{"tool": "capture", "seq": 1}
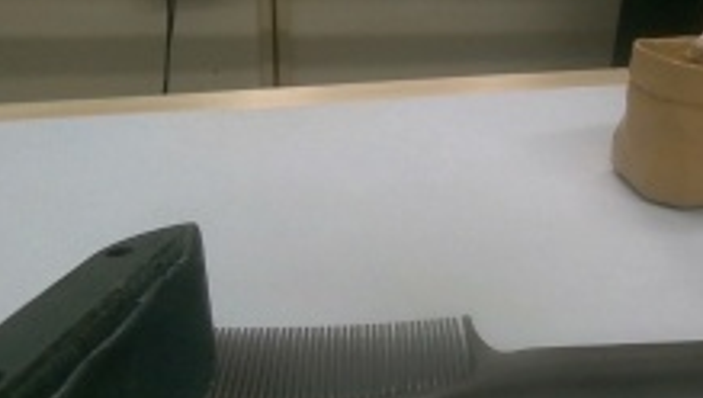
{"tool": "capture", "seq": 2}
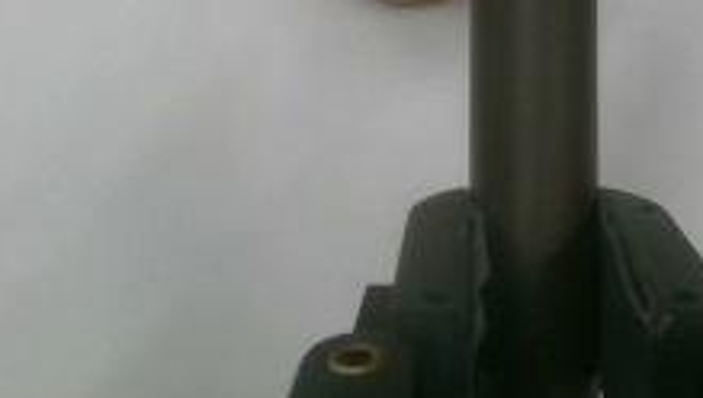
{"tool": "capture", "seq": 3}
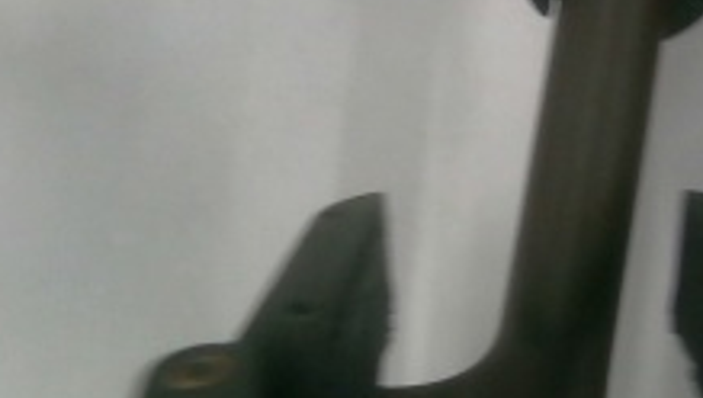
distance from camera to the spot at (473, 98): 187 mm
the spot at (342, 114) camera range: 191 mm
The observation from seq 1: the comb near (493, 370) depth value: 223 mm
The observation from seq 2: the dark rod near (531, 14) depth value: 84 mm
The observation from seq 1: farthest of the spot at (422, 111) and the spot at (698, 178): The spot at (422, 111)
